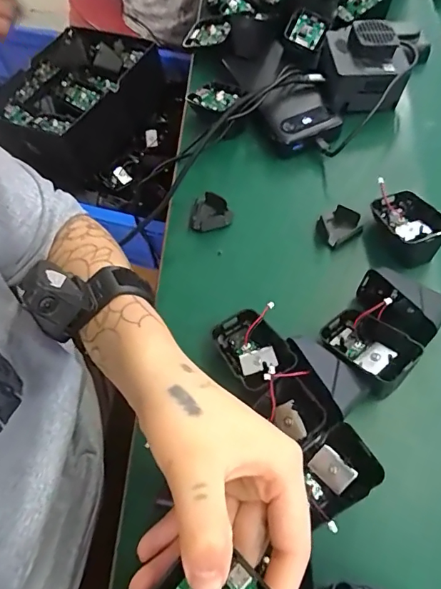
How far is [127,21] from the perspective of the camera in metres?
1.008

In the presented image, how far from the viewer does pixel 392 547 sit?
14.77 inches

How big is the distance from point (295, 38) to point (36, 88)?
0.439 metres

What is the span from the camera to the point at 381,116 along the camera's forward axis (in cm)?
48.0

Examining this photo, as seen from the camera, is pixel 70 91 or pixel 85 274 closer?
pixel 85 274

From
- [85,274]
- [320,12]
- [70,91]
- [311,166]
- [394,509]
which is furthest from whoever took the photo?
[70,91]

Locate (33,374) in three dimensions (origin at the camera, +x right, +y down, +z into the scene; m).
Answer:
(-0.148, 0.064, 0.351)

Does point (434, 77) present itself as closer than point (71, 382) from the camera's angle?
No

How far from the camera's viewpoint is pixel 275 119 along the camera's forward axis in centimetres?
45.1

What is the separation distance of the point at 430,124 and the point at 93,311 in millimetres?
401

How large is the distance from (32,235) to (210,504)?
241 mm

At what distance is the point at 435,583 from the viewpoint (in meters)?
0.352

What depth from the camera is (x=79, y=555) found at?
374 mm

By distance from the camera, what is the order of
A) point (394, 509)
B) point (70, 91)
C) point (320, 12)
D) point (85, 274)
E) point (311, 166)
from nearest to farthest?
1. point (85, 274)
2. point (394, 509)
3. point (311, 166)
4. point (320, 12)
5. point (70, 91)

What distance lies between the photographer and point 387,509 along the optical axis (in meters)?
0.387

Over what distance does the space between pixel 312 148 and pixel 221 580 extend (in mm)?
390

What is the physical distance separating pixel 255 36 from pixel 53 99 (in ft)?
1.194

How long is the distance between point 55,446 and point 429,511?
1.049 feet

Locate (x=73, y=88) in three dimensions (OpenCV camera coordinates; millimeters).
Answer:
(-225, -315, 676)

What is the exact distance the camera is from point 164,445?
0.672ft

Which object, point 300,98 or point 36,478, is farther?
point 300,98

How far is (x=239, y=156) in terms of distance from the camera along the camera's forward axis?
0.460 m

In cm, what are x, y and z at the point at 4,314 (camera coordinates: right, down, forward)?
(-16.3, 1.5, 33.2)
